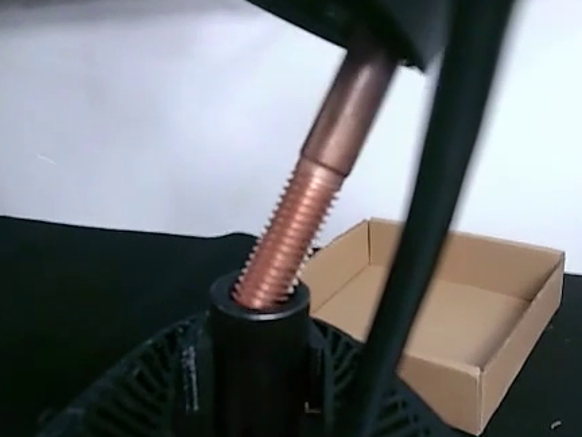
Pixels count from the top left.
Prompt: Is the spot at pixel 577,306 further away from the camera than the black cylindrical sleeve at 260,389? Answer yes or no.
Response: yes

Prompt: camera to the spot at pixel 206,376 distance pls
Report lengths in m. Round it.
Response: 0.12 meters

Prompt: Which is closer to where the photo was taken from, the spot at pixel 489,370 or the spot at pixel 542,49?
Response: the spot at pixel 489,370

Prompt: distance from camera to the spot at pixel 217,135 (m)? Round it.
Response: 0.56 meters

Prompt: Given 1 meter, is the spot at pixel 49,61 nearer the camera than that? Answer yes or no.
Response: yes

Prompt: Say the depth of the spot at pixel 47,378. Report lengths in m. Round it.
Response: 0.43 meters

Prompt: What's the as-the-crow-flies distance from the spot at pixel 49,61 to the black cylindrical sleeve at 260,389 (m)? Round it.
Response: 0.56 meters

